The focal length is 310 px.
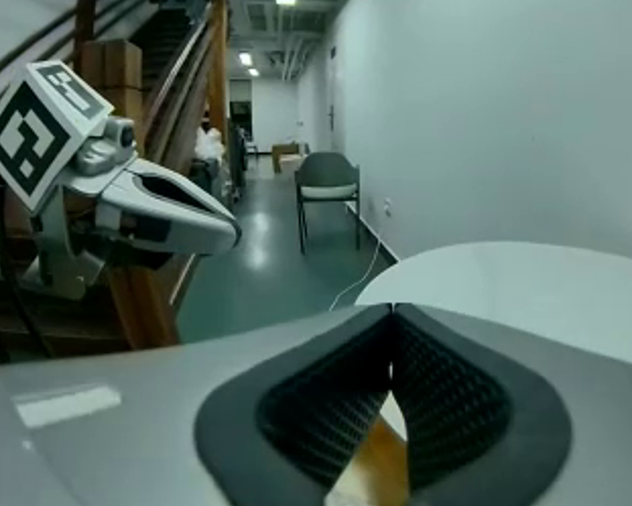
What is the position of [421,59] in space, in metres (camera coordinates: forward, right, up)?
(1.207, 0.480, 0.913)

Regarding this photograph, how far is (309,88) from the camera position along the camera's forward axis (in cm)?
414.9

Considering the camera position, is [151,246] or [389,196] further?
[389,196]

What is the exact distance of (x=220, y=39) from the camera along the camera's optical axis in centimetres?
250.1

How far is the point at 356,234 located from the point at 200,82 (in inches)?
69.66

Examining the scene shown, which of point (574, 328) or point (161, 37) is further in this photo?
point (161, 37)

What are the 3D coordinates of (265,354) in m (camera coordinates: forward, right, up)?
(0.083, -0.013, -0.026)

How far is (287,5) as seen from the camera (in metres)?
2.778

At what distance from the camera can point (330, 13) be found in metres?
3.166

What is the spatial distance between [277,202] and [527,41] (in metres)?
3.382

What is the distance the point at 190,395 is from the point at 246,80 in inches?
200.72

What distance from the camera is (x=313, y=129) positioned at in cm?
428.9

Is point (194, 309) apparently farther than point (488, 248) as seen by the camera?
Yes

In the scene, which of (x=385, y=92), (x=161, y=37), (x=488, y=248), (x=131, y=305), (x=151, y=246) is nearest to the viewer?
(x=151, y=246)

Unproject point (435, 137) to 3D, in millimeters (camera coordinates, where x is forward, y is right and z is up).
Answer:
(1219, 523, 501)

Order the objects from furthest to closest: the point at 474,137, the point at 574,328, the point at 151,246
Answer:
the point at 474,137
the point at 574,328
the point at 151,246

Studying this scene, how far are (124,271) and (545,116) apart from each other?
1.441 m

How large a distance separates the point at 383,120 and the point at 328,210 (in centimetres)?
159.9

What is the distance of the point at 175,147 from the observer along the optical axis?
5.731ft

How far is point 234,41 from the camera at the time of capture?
3888 millimetres

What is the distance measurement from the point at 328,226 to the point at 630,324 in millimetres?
2691

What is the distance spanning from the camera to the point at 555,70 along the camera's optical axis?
1.694ft

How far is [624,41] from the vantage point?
314mm
